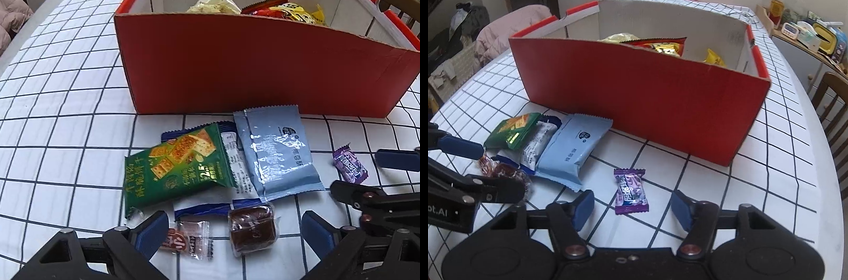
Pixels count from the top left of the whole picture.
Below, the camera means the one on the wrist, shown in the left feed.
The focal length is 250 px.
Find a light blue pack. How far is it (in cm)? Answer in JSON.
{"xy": [277, 153], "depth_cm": 19.8}
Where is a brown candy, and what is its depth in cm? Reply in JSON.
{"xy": [253, 227], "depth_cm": 15.2}
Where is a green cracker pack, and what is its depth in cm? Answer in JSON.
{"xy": [178, 170], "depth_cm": 17.1}
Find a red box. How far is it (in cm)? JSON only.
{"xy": [265, 66], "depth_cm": 18.4}
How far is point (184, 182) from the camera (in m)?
0.17
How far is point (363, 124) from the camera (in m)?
0.25
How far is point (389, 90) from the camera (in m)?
0.21
